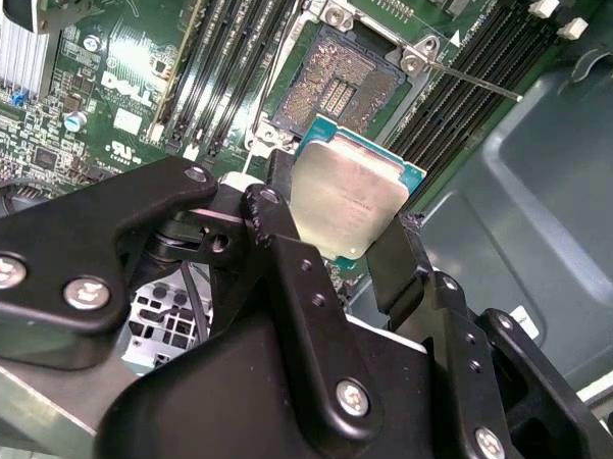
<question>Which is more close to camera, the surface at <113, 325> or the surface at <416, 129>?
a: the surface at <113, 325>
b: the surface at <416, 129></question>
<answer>a: the surface at <113, 325></answer>
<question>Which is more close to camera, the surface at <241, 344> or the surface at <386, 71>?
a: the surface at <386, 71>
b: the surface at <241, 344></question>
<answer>b: the surface at <241, 344></answer>
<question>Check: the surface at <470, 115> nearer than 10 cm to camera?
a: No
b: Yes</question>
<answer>a: No</answer>
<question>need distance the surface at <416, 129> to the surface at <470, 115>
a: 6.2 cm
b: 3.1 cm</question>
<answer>b: 3.1 cm</answer>
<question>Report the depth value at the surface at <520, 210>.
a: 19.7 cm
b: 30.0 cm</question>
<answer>a: 19.7 cm</answer>
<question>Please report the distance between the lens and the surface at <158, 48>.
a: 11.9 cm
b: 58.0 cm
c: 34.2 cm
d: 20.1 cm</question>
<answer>d: 20.1 cm</answer>
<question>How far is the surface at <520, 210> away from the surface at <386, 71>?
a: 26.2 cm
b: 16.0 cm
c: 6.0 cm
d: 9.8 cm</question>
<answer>d: 9.8 cm</answer>
